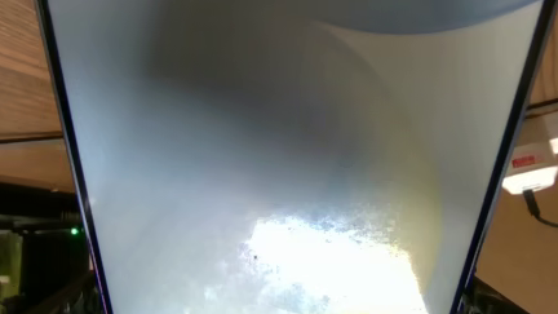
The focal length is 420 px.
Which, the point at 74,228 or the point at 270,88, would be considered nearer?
the point at 270,88

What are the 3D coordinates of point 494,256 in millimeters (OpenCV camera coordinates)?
(369, 170, 713)

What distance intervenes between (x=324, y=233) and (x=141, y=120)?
3.8 cm

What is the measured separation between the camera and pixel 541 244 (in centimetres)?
68.3

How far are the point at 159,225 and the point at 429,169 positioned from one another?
5.1 cm

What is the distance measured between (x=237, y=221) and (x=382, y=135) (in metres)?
0.03

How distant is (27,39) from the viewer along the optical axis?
184 millimetres

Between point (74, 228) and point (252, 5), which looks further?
point (74, 228)

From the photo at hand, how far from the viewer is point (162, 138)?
72 millimetres

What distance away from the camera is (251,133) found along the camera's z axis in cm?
7.1

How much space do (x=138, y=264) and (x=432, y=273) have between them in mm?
58

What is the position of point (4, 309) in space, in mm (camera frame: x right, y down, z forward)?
(-246, 137, 383)

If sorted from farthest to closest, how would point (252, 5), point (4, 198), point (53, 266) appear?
point (53, 266)
point (4, 198)
point (252, 5)

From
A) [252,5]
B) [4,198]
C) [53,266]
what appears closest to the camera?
[252,5]

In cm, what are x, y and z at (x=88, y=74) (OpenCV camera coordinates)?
(-3.1, -1.3, 6.8)

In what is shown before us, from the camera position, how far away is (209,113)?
0.230 ft

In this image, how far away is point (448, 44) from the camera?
2.46 inches

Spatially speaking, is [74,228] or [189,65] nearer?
[189,65]

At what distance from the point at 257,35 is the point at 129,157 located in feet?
0.10

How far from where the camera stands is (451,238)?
7.7 cm

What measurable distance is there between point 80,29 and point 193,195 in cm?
3.3

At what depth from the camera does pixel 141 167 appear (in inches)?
2.96

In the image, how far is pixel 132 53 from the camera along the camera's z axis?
0.07 metres
